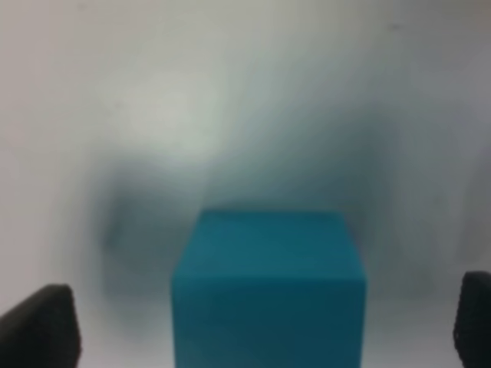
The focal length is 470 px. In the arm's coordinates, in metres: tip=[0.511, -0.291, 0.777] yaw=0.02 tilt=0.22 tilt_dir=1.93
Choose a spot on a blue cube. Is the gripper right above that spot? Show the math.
Blue cube: pixel (270, 285)
Spot straight below the gripper: (256, 300)
Offset right in the picture ≈ 0.002 m
Offset up in the picture ≈ 0.016 m
Picture right, in the arm's axes = (cos(yaw), sin(yaw)) = (cos(0.02), sin(0.02)) = (1.000, 0.020)
Picture up, in the arm's axes = (-sin(yaw), cos(yaw)) = (-0.020, 1.000)
Move = offset right × picture right + offset up × picture up = 0.002 × (1.000, 0.020) + 0.016 × (-0.020, 1.000) = (0.002, 0.016) m
New position = tip + move = (0.511, -0.291) + (0.002, 0.016) = (0.513, -0.275) m
Length of the move = √(0.002² + 0.016²) = 0.016 m
Lined up (within 0.02 m)? 0.016 < 0.02, so yes
